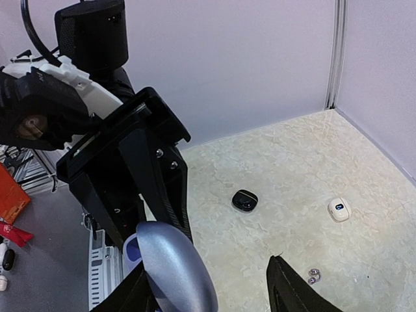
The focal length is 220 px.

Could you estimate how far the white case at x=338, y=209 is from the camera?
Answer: approx. 15.9 inches
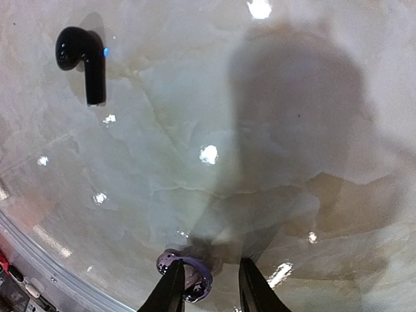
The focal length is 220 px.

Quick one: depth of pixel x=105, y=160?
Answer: approx. 3.5 inches
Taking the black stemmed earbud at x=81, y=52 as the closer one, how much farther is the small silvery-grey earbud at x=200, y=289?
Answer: approx. 1.1 inches
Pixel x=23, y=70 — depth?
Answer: approx. 3.3 inches
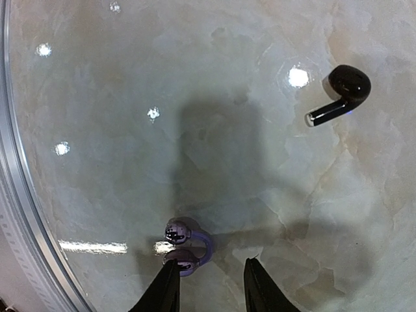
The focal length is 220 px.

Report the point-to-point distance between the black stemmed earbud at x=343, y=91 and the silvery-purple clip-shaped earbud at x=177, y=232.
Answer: approx. 3.8 inches
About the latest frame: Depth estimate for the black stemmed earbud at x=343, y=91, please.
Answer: approx. 2.9 inches
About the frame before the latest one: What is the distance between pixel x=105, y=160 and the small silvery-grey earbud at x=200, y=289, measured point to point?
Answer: approx. 2.9 inches
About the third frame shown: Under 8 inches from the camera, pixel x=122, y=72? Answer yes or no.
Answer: yes
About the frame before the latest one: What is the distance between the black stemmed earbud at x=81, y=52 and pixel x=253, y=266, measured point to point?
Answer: approx. 4.1 inches
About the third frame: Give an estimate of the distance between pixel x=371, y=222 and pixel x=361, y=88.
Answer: approx. 2.7 inches
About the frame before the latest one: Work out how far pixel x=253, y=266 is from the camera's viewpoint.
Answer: approx. 3.2 inches
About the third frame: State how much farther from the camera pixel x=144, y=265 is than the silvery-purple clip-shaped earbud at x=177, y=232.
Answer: approx. 0.9 inches
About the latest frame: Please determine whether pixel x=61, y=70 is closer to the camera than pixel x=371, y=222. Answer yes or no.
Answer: no
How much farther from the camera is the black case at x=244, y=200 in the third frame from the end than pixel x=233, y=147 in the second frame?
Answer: 15.6 inches
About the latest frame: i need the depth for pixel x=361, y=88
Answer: approx. 2.7 inches
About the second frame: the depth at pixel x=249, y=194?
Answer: approx. 3.0 inches
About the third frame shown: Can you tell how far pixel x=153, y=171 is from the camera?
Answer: approx. 4.3 inches
